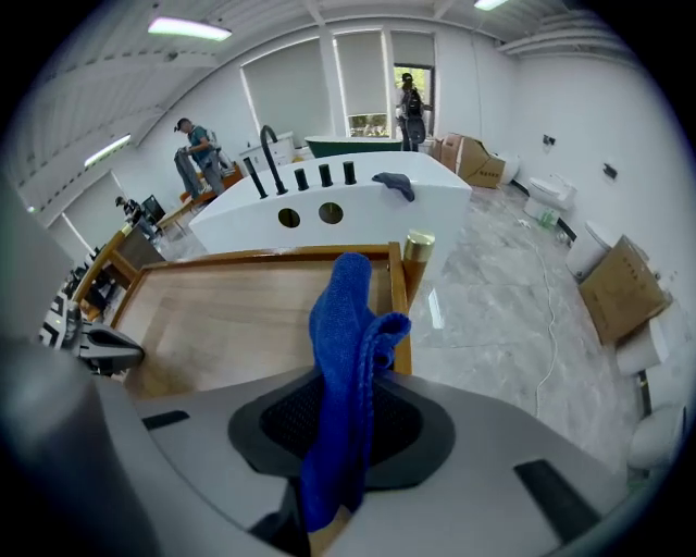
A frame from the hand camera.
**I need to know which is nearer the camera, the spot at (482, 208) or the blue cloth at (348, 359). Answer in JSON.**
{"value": "blue cloth at (348, 359)"}

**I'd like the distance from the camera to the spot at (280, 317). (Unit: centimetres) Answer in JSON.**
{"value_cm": 14.7}

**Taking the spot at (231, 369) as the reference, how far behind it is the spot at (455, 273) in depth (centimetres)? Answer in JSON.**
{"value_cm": 82.0}

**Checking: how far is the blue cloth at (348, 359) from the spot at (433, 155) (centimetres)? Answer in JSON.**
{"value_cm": 346.1}

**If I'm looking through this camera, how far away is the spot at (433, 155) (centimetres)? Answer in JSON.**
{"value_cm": 217.3}

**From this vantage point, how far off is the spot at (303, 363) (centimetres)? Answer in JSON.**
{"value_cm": 12.0}

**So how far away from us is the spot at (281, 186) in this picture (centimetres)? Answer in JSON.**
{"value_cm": 61.8}

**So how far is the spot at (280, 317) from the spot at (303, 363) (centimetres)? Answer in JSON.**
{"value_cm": 5.1}

